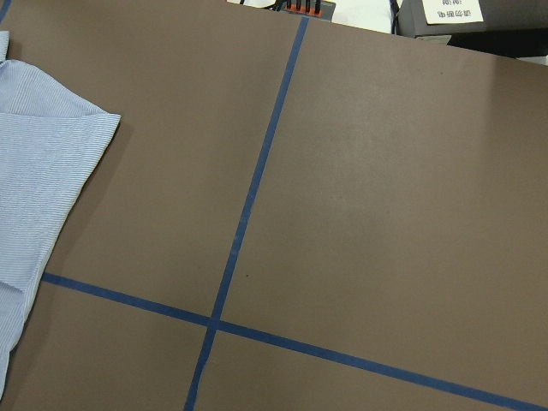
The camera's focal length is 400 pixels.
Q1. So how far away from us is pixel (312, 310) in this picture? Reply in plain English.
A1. Pixel (312, 310) lies at roughly 42.1 cm from the camera.

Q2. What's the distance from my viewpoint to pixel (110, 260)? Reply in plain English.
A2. Pixel (110, 260) has a depth from the camera of 44.0 cm.

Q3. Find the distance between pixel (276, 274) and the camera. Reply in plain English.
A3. Seen from the camera, pixel (276, 274) lies at a depth of 43.2 cm.

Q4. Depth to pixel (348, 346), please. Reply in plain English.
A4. The depth of pixel (348, 346) is 41.0 cm.

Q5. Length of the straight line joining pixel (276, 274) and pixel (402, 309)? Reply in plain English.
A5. The vector from pixel (276, 274) to pixel (402, 309) has a length of 13.8 cm.

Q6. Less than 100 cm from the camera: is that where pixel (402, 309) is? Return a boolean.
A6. True

